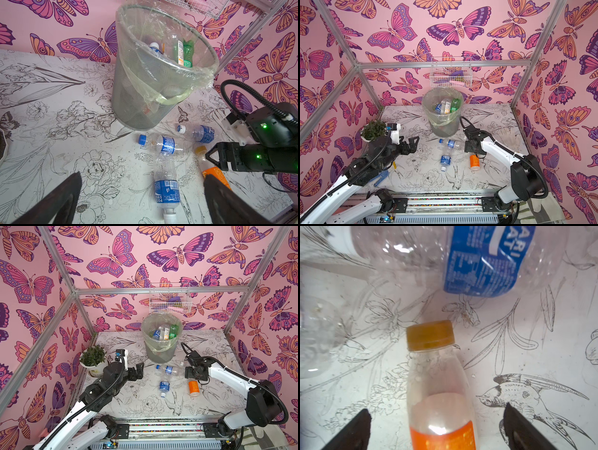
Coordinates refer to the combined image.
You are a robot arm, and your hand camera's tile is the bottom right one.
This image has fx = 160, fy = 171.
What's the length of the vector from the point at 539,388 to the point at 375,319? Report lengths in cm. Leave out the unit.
18.9
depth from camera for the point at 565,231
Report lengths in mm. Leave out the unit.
157
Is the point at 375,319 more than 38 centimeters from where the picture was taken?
nope
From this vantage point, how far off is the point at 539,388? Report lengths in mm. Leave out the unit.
188
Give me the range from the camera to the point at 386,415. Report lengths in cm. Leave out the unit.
17.8
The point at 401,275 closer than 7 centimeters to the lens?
nope
